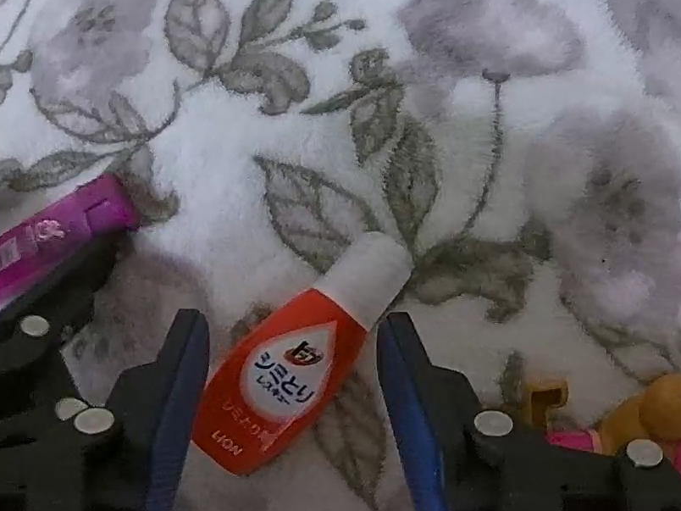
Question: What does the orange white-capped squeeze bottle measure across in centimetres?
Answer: 2.6

